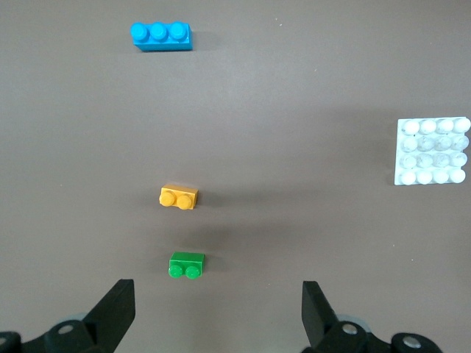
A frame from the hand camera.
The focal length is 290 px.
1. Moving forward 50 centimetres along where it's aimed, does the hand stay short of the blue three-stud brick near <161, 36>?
Nope.
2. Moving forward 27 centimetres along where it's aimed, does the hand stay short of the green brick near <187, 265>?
Yep.
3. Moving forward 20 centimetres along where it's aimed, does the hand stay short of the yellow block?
Yep.
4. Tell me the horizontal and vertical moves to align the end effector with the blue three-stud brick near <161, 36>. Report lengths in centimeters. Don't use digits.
Left: twelve centimetres, then up: twenty-seven centimetres.
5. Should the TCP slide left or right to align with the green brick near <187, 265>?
Left.
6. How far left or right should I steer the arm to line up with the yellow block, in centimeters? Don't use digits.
Left: ten centimetres.
